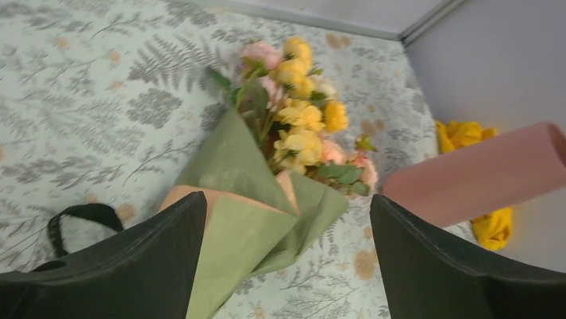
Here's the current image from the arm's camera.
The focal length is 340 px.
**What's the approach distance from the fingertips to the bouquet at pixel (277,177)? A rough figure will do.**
about 7 inches

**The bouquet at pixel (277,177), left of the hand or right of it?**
left

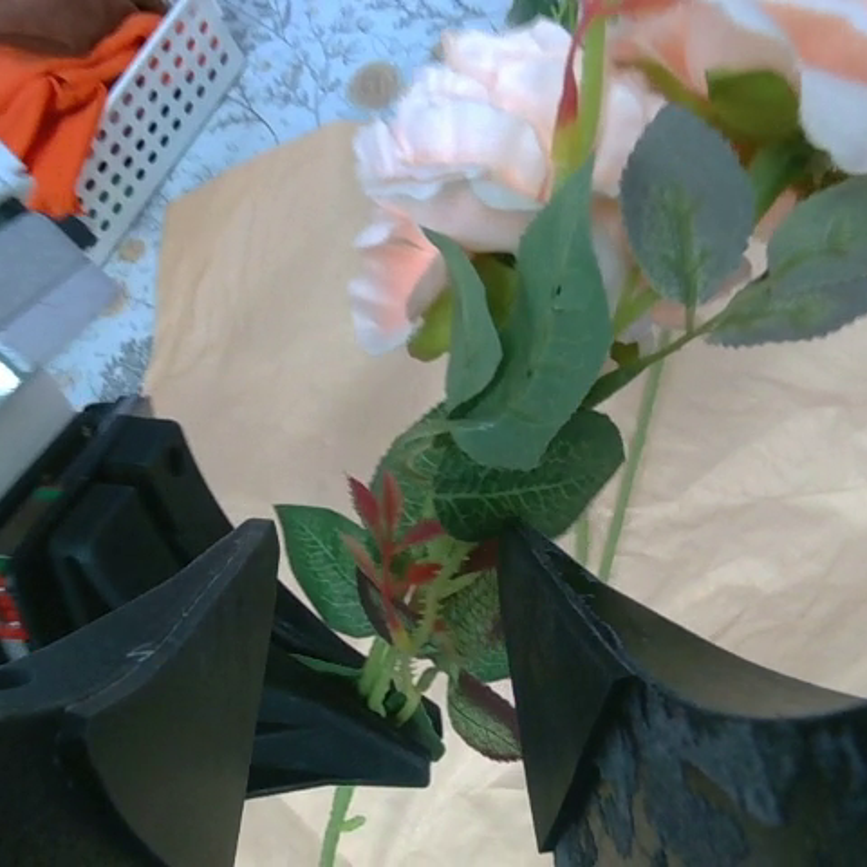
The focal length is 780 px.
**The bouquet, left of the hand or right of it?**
right

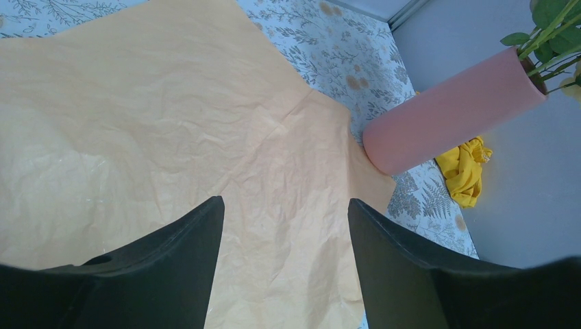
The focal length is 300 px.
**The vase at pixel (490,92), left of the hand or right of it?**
right

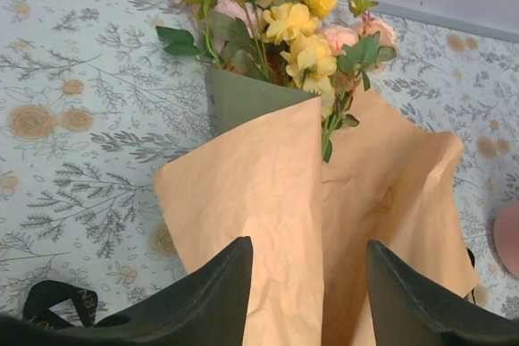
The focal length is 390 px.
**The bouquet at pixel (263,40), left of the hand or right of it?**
left

